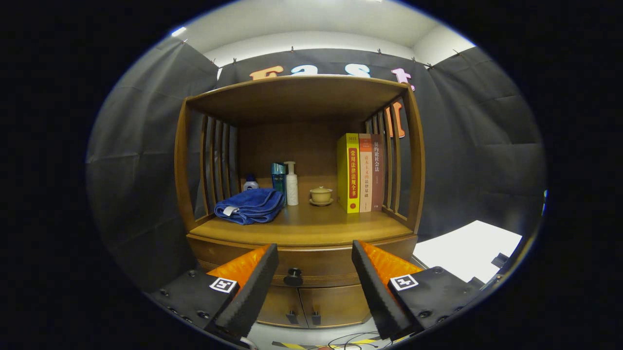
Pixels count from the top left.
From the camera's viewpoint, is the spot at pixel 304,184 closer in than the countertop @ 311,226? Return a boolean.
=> false
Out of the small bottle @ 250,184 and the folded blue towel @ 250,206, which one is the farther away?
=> the small bottle
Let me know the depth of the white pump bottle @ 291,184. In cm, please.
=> 59.2 cm
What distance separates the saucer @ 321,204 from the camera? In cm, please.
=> 56.6 cm
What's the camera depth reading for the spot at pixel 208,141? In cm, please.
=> 42.4 cm
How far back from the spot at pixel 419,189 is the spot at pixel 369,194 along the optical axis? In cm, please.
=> 19.2 cm
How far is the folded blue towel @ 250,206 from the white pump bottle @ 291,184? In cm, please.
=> 21.8 cm
